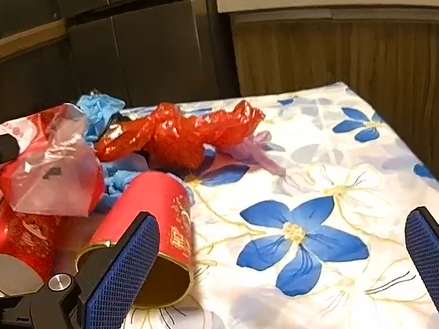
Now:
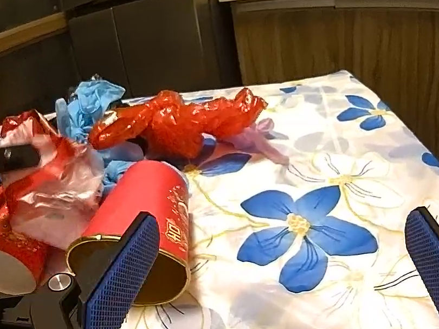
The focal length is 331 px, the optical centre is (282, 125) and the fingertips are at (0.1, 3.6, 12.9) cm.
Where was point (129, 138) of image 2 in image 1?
[134, 150]
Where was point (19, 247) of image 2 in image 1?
[29, 252]
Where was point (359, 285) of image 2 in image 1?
[350, 289]
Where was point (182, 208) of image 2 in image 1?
[184, 217]
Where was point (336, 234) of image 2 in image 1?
[329, 241]
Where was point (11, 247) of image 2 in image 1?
[21, 252]
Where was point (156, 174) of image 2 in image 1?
[160, 184]
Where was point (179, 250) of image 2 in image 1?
[182, 256]
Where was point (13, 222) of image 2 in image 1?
[23, 228]
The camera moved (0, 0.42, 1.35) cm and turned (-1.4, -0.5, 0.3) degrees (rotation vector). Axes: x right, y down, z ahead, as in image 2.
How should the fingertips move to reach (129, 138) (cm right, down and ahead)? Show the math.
Same point in image 1: (134, 150)
Lens distortion: too large to triangulate
Depth by eye ≈ 26.2 cm
Right of the camera ≈ -13.1 cm
Down from the camera ≈ 1.1 cm
From the fingertips = (right, down, depth) − fingertips = (-13.1, 1.1, 26.2) − (0.1, 3.6, 12.9) = (-13.2, -2.5, 13.3) cm
Between the fingers? no
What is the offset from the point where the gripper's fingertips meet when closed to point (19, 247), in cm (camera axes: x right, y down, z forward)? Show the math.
Same point in image 1: (29, 252)
Lens distortion: too large to triangulate
Depth by eye ≈ 15.6 cm
Right of the camera ≈ -17.5 cm
Down from the camera ≈ 8.1 cm
From the fingertips = (right, down, depth) − fingertips = (-17.5, 8.1, 15.6) − (0.1, 3.6, 12.9) = (-17.6, 4.5, 2.7) cm
Between the fingers? no
